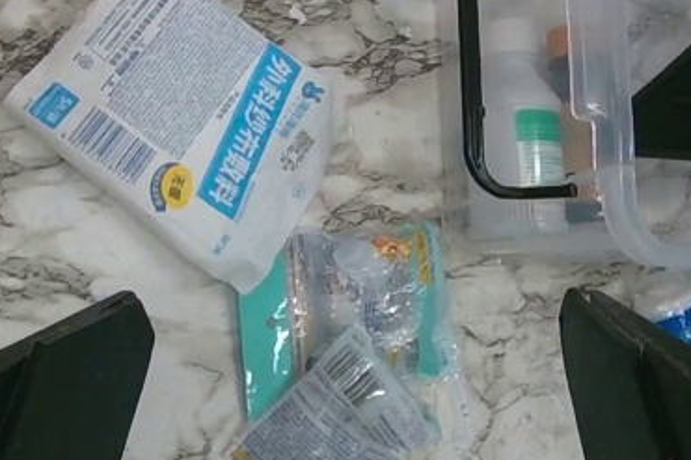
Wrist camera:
Is the white printed packet near <198, 121> in the direction the gripper goes when it moves left in the camera image?
Answer: yes
For a vector drawn from the small white bottle near <524, 135> to the barcode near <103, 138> in image coordinates, does its horizontal component point right or left?
Answer: left
If the gripper must move away from the barcode, should it shift right or left in this view?
Answer: right
A list of the two items meant to run from right to left was accidentally written left to right. Which item heads that mistaken list, the white printed packet near <198, 121> or the small white bottle near <524, 135>?
Answer: the white printed packet
